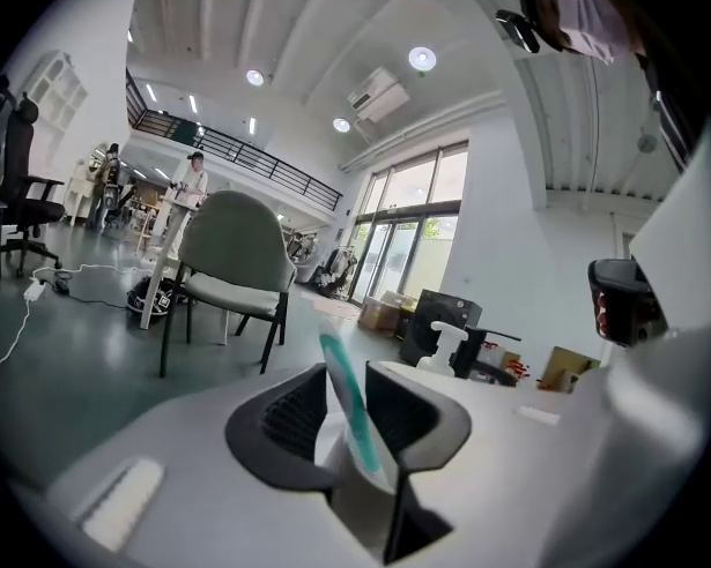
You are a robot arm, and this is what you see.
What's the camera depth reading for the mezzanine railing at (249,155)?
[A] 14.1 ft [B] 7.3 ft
A
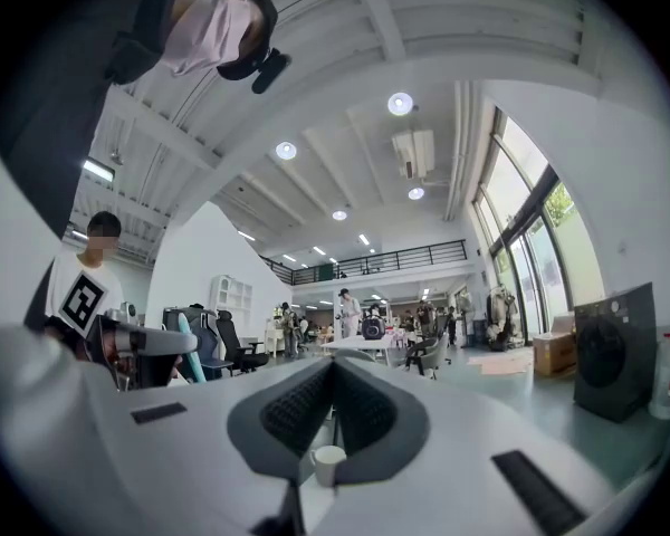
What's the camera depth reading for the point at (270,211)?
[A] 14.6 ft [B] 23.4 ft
B
